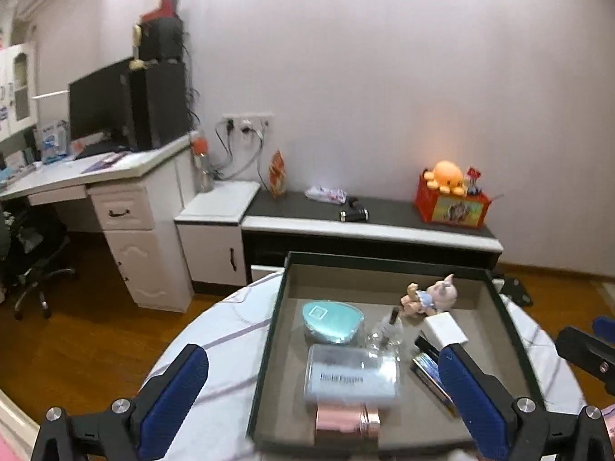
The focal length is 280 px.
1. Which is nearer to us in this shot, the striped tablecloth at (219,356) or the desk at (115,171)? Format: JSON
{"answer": "striped tablecloth"}
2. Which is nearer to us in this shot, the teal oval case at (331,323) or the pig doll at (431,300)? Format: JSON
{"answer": "teal oval case"}
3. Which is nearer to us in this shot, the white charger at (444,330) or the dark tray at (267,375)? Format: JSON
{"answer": "dark tray"}
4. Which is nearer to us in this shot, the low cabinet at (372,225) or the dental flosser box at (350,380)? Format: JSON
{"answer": "dental flosser box"}
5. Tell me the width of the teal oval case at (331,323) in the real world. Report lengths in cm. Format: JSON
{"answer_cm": 6.4}
